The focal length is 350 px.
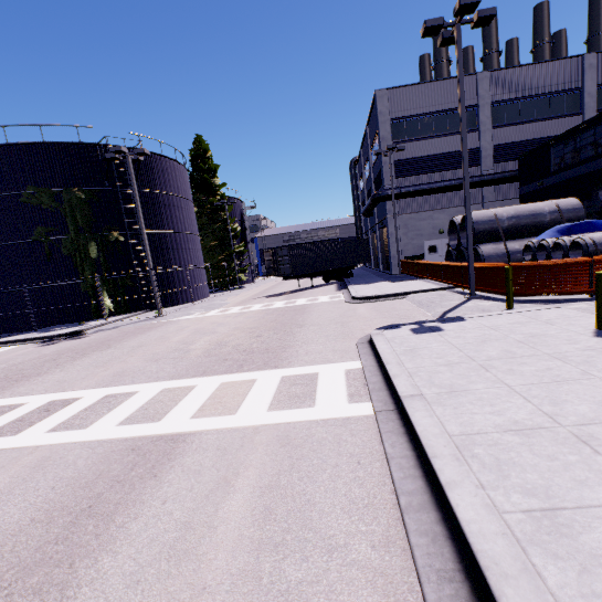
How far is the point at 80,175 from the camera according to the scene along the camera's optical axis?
25141 mm

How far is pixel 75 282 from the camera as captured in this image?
2520cm

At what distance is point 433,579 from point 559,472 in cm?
163

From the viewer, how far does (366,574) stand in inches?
105

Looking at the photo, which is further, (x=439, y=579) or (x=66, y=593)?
(x=66, y=593)

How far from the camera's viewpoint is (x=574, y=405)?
428 cm

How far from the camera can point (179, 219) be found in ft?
102

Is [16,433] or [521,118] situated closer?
[16,433]

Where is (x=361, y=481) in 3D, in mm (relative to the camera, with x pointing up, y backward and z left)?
(-2013, -3831, -681)

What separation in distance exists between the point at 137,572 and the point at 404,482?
2638 mm

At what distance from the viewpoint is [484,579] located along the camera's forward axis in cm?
226

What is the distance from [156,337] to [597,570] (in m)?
15.8

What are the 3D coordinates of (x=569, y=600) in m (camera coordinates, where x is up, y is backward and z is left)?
(-1.82, -2.02, -1.63)

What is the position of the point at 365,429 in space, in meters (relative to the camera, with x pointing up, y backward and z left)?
(-1.85, -4.98, -0.93)

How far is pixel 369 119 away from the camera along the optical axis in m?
35.8

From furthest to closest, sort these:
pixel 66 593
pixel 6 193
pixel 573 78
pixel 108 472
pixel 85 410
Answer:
pixel 573 78 > pixel 6 193 > pixel 85 410 > pixel 108 472 > pixel 66 593

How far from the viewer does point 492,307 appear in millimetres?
11627

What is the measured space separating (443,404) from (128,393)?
6868 millimetres

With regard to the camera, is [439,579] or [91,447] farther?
[91,447]

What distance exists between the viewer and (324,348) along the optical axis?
9800 mm

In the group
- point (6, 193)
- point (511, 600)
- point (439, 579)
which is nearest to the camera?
point (511, 600)

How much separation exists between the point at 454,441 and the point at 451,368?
2.50 metres

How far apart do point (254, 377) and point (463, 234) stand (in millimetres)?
17185
